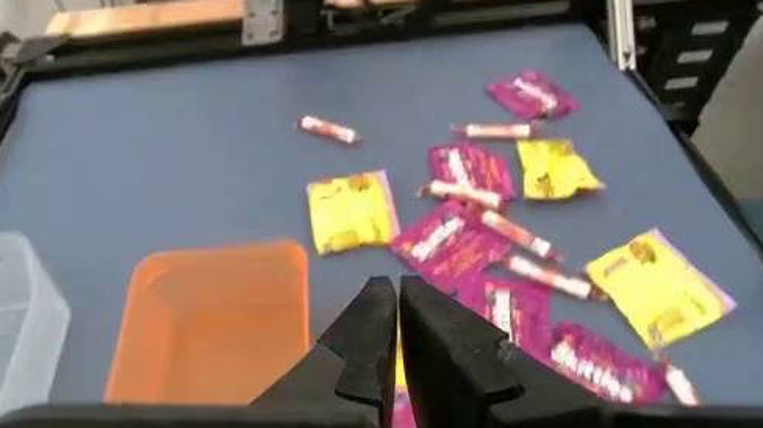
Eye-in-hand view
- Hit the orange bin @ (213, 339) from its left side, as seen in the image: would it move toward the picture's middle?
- Yes.
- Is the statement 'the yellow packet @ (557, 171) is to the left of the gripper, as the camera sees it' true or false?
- False.
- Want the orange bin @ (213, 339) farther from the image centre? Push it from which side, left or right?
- Right.
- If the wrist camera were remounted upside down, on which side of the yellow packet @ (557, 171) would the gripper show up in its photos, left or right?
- Right.
